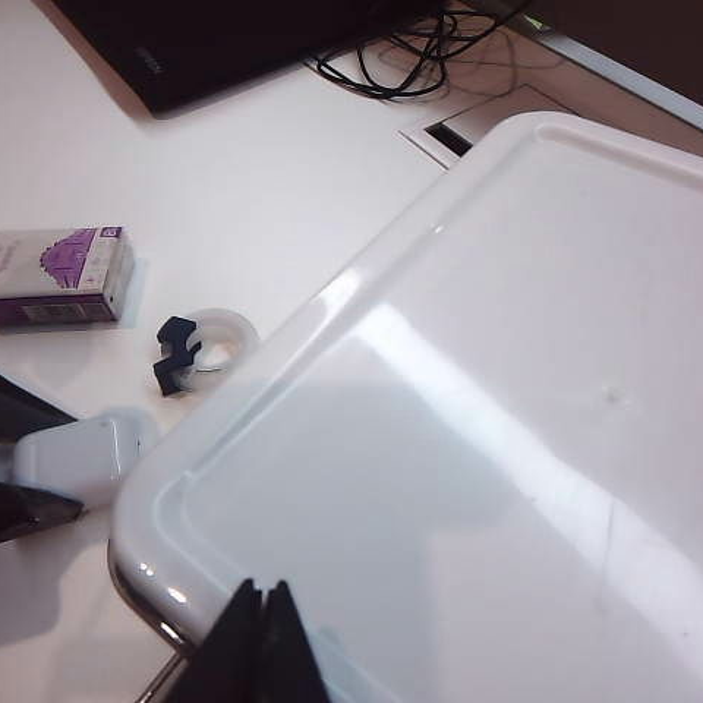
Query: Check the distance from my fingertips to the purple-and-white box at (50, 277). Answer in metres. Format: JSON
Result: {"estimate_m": 0.306}
